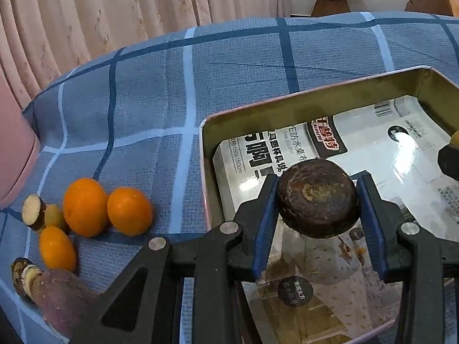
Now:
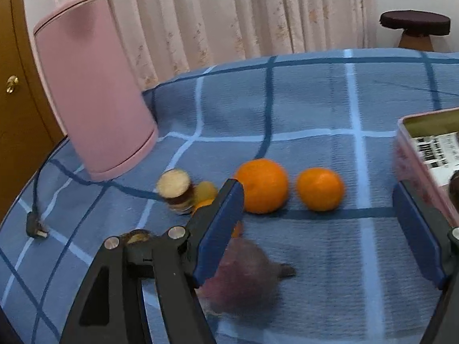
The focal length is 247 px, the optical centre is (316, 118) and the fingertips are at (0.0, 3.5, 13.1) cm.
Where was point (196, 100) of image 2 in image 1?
[59, 109]
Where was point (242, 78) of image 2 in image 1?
[92, 79]
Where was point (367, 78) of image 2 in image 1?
[208, 61]
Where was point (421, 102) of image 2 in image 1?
[272, 82]
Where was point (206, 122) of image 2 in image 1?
[69, 132]
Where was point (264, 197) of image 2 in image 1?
[85, 222]
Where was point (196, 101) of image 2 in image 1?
[59, 111]
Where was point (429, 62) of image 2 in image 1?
[286, 31]
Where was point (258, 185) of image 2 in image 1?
[76, 210]
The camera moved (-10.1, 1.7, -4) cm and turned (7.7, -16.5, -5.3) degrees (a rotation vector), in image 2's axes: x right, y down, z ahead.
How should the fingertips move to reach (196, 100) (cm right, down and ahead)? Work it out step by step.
Same point in image 1: (59, 109)
Lens distortion: too large to triangulate
Estimated depth ≈ 31.6 cm
Right of the camera ≈ -16.9 cm
Down from the camera ≈ -2.5 cm
Offset = (right, down, depth) − fingertips = (-16.9, -2.5, 31.6) − (0.0, 3.5, 13.1) = (-16.9, -6.0, 18.5) cm
Would the fingertips close on that exact spot? no
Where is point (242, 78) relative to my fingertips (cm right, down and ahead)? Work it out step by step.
Same point in image 1: (92, 79)
Lens distortion: too large to triangulate
Estimated depth ≈ 31.7 cm
Right of the camera ≈ -9.9 cm
Down from the camera ≈ -5.3 cm
Offset = (right, down, depth) − fingertips = (-9.9, -5.3, 31.7) − (0.0, 3.5, 13.1) = (-9.9, -8.8, 18.6) cm
Would the fingertips close on that exact spot? no
